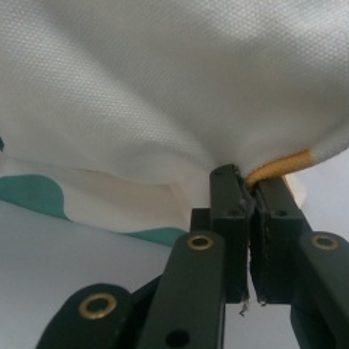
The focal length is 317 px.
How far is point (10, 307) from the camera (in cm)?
18.1
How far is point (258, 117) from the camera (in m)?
0.093
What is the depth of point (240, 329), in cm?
17.3
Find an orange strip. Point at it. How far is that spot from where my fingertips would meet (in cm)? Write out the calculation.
Where the fingertips would meet: at (241, 198), depth ~ 11.2 cm
Orange strip: at (278, 164), depth ~ 10.0 cm
Ahead = object depth - fingertip depth = 10.0 - 11.2 = -1.2 cm
Right of the fingertips ~ 1.1 cm
Down from the fingertips ~ -1.1 cm
Total distance = sqrt(ahead**2 + right**2 + down**2) = sqrt((-1.2)**2 + 1.1**2 + (-1.1)**2) = 2.0 cm
